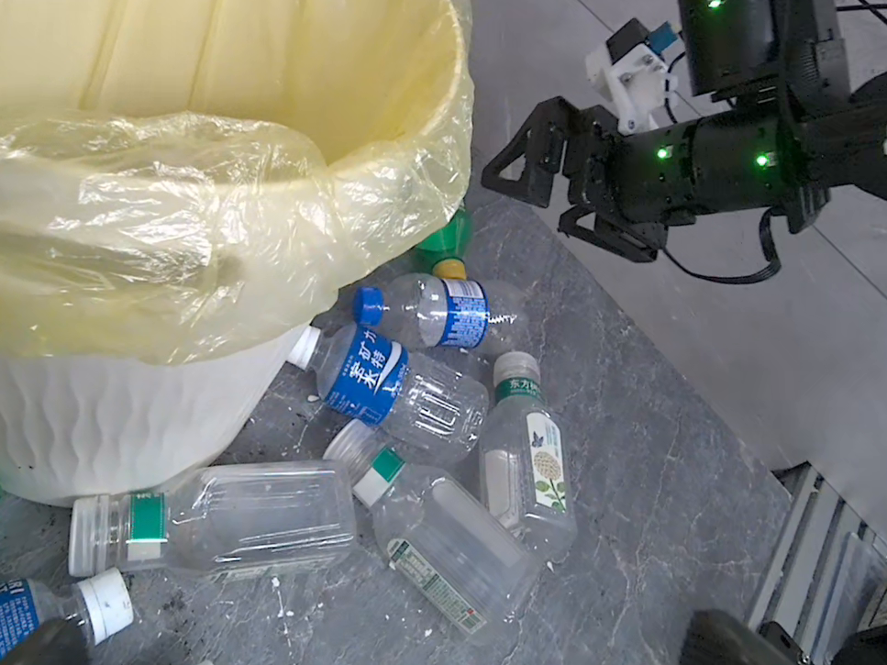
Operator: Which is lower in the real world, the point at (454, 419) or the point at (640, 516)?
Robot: the point at (640, 516)
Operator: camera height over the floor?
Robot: approx. 16.7 in
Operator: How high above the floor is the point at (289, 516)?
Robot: approx. 2.2 in
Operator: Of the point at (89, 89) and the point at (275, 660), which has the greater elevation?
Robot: the point at (89, 89)
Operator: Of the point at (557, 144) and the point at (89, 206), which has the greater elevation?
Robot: the point at (89, 206)
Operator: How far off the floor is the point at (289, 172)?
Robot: approx. 12.0 in
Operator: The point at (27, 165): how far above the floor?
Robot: approx. 11.9 in
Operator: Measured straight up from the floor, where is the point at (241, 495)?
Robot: approx. 2.2 in
